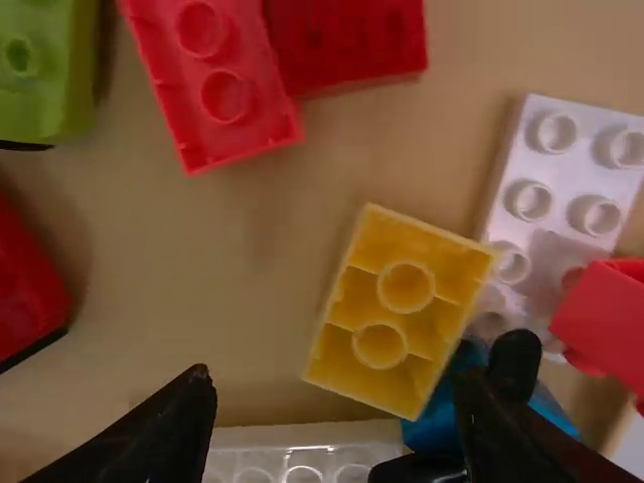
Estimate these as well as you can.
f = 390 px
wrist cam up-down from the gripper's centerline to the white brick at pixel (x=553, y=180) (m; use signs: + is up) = +0.045
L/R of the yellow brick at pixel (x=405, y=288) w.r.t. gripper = right
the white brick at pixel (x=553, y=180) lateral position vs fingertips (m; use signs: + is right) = +0.054
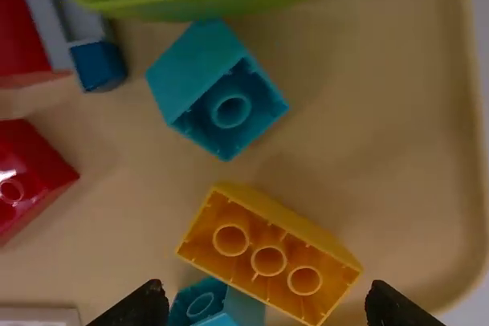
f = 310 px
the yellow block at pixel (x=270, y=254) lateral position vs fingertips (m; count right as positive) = +0.002
